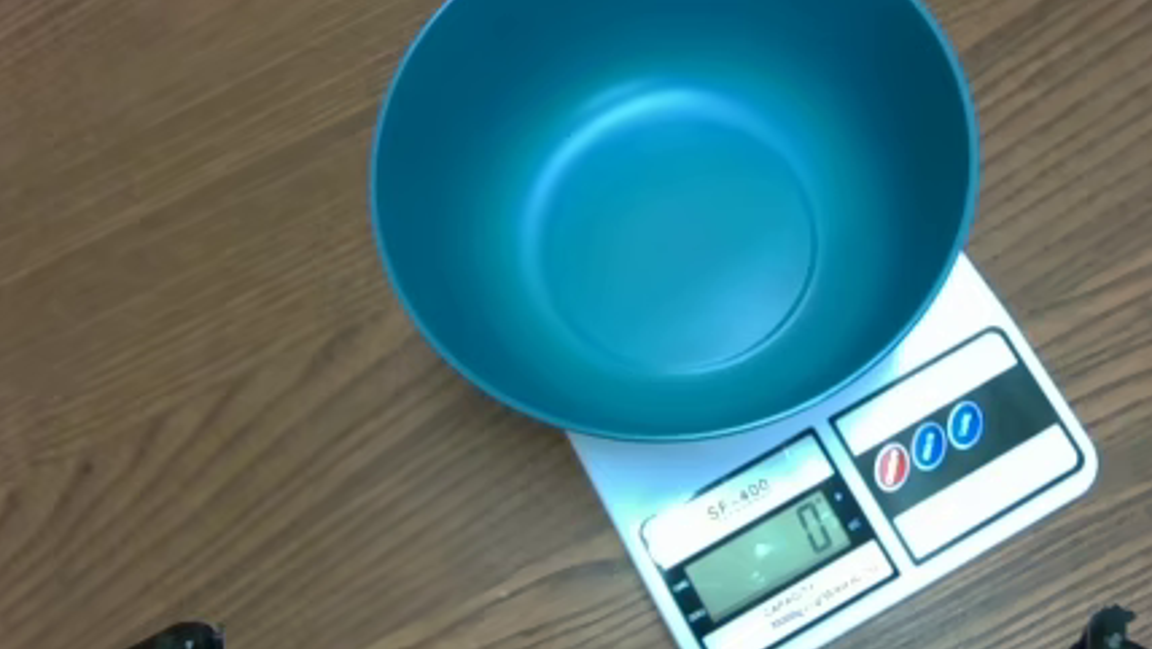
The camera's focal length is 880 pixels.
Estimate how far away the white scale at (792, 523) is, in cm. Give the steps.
Actual size ≈ 15.1 cm
Edge pixels: (639, 572), (1036, 362)
Size in the image = √((1036 - 639)² + (572 - 362)²) = 449 px
Distance from the camera = focal length · actual size / size in the image = 880 · 15.1 / 449 = 29.6 cm
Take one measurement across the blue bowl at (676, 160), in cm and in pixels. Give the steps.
Actual size ≈ 16.4 cm
Edge pixels: (372, 171), (975, 171)
Size in the image = 975 - 372 = 603 px
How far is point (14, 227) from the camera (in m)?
0.38
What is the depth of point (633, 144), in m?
0.31
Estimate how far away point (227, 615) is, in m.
0.31
